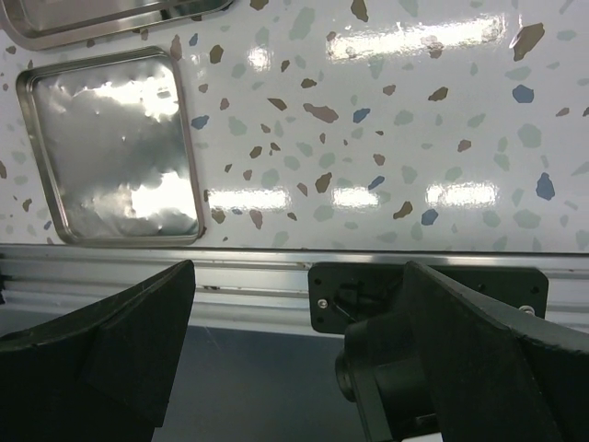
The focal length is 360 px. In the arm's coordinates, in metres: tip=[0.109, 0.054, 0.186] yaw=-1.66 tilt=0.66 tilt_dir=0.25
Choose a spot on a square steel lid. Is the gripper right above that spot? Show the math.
Square steel lid: at (110, 146)
Going straight down, the gripper lands at: (352, 195)
Gap right in the picture ~ -0.248 m
Gap up in the picture ~ 0.041 m
Picture right, in the arm's axes = (cos(yaw), sin(yaw)) = (cos(-1.66), sin(-1.66)) = (-0.089, -0.996)
Picture up, in the arm's axes = (-sin(yaw), cos(yaw)) = (0.996, -0.089)
Move = gap right * picture right + gap up * picture up = -0.248 * (-0.089, -0.996) + 0.041 * (0.996, -0.089) = (0.063, 0.243) m
Target = tip + move = (0.109, 0.054) + (0.063, 0.243) = (0.172, 0.297) m
Length of the move = sqrt(0.063**2 + 0.243**2) = 0.251 m
Lined up (within 0.02 m)? 0.251 >= 0.02, so no
